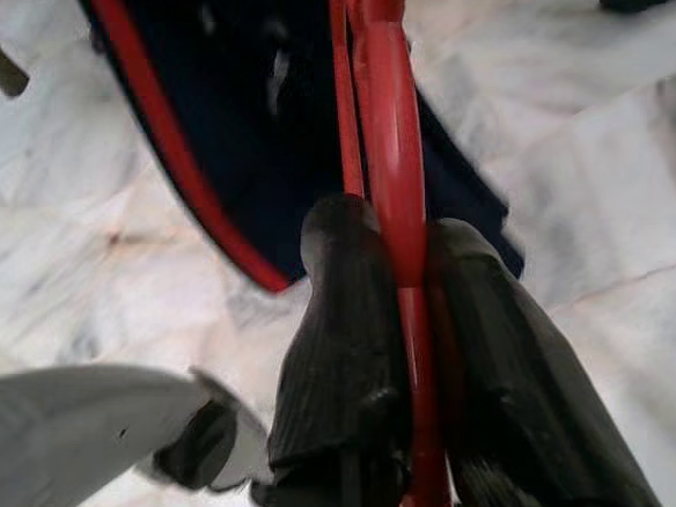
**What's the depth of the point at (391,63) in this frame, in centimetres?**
around 8.7 centimetres

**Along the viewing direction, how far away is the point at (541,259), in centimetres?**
around 73.7 centimetres

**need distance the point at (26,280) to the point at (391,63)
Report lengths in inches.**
around 47.1 inches

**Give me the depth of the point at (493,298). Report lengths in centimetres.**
around 6.5 centimetres

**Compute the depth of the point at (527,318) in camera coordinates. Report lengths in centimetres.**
around 6.3 centimetres

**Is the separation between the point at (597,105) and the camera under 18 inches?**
no

